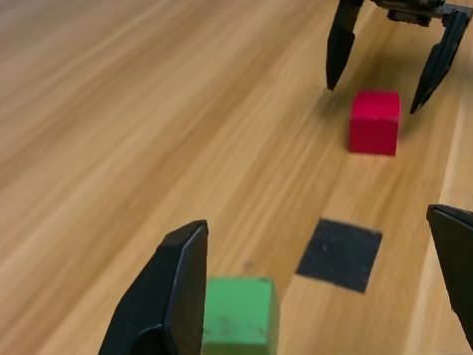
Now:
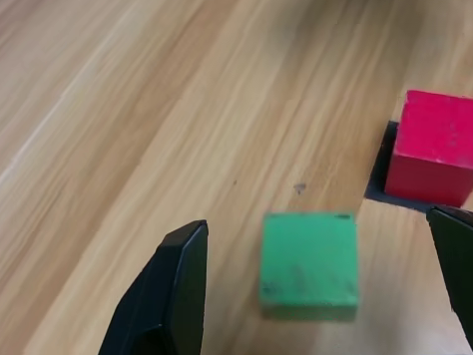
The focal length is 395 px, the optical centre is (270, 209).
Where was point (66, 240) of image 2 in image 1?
[58, 301]
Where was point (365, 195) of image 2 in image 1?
[296, 272]
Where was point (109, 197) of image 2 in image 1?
[98, 269]
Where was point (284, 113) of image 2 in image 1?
[242, 210]
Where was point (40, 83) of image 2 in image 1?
[61, 184]
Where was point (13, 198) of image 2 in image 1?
[23, 268]
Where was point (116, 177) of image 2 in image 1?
[106, 255]
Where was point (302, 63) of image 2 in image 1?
[260, 175]
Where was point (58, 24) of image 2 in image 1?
[83, 144]
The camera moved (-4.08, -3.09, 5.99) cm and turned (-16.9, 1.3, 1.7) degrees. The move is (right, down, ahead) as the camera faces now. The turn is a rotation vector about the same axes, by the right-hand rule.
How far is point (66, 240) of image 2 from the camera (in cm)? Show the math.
Match in image 1: (58, 301)
Lens distortion: small
With the camera's turn undone = (58, 301) rotated by (16.9, -1.3, -1.7) degrees = (53, 190)
Parallax in y = 190 - 240 = -50 px
Pixels from centre = 190 - 209 = -19 px
Depth = (focal length * move down - pixels from centre * move ahead) / parallax = (395 * (-3.09) - (-19) * 5.99) / (-50) = (-1220.55 - (-113.81)) / (-50) = -1106.74 / (-50) = 22.1 cm
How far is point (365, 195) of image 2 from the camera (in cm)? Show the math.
Match in image 1: (296, 272)
Lens distortion: small
With the camera's turn undone = (296, 272) rotated by (16.9, -1.3, -1.7) degrees = (287, 154)
Parallax in x = 287 - 365 = -78 px
Pixels from centre = 287 - 270 = 17 px
Depth = (focal length * move right - pixels from centre * move ahead) / parallax = (395 * (-4.08) - 17 * 5.99) / (-78) = (-1611.6 - 101.83) / (-78) = -1713.43 / (-78) = 22.0 cm
